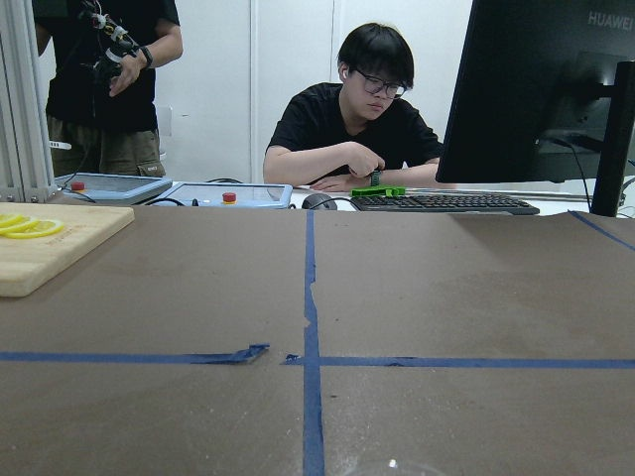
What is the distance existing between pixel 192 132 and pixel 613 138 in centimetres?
214.0

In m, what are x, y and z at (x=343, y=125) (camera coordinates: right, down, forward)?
(0.073, -0.325, 1.342)

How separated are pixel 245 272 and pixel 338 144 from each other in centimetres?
86.6

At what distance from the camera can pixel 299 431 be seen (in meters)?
0.246

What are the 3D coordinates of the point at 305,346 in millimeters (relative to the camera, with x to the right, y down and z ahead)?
(-10, 79, 328)

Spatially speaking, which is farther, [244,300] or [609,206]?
[609,206]

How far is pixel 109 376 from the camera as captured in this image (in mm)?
287

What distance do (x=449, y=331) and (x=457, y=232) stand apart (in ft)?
0.908

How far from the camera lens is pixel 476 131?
2.375 ft

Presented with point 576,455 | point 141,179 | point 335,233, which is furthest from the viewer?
point 141,179

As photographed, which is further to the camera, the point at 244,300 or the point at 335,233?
the point at 335,233

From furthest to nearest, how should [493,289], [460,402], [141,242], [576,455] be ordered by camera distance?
[141,242], [493,289], [460,402], [576,455]

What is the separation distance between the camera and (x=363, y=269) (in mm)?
473

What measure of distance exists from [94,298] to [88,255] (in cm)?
11.0

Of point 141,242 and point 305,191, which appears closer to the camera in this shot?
point 141,242

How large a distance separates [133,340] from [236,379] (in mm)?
90

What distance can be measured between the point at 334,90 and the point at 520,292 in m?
1.058

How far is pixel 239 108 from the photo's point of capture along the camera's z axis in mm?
2463

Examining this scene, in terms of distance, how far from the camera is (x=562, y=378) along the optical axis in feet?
0.988

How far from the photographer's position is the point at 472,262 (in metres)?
0.503

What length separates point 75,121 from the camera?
1545 mm

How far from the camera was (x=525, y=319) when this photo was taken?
0.377m

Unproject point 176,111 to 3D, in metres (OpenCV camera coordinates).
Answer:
(-0.763, -0.669, 2.454)
